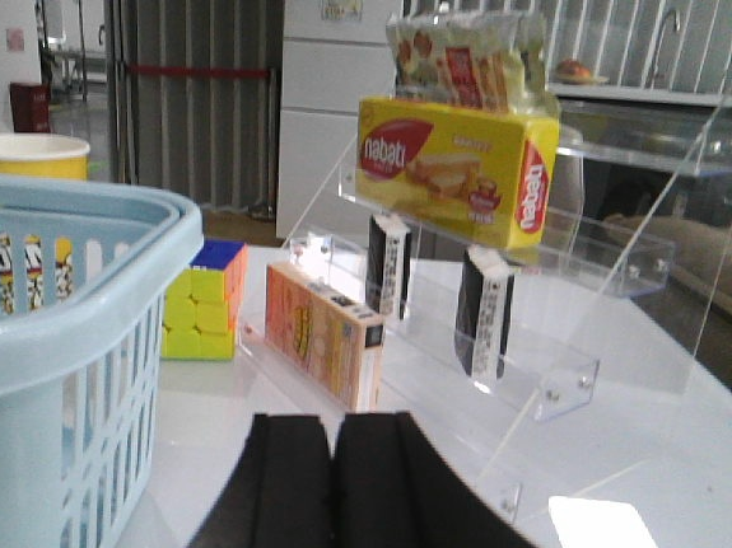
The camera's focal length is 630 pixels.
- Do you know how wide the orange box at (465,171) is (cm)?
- approx. 9.3 cm
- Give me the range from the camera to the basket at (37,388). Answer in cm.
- approx. 21.4 cm
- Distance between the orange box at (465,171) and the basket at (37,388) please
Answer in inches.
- approx. 14.1 in
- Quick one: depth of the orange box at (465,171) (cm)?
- approx. 48.0 cm
